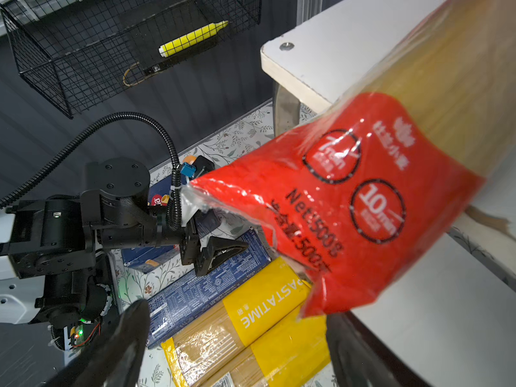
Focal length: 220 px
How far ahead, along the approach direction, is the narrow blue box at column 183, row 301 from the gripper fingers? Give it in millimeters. Approx. 211 mm.
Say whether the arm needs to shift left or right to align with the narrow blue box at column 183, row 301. Left.
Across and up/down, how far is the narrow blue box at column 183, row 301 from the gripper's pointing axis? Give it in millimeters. 107 mm left and 266 mm down.
